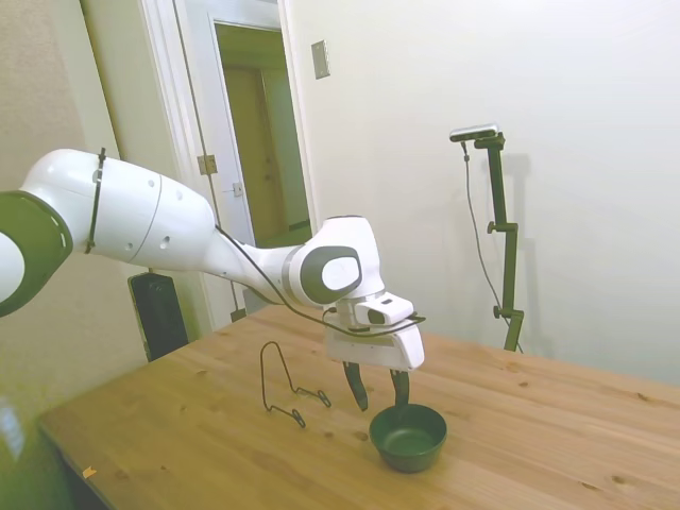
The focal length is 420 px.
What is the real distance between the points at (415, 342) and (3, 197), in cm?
53.2
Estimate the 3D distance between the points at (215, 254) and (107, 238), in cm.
18.0
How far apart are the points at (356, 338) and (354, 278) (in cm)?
14.1
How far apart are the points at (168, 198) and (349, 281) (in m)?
0.279
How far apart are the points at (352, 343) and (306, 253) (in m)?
0.208
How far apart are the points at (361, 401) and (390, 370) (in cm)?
11.0
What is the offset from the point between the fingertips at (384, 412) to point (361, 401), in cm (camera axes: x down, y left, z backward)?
-1.3, 3.8, -2.1
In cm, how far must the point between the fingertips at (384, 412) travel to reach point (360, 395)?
5.0
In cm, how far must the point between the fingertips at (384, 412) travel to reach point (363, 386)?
5.8
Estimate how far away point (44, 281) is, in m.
0.373
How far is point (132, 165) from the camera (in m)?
0.463
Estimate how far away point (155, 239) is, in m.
0.452
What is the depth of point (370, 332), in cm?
69.2
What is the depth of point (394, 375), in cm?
68.4
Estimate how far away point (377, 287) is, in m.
0.682
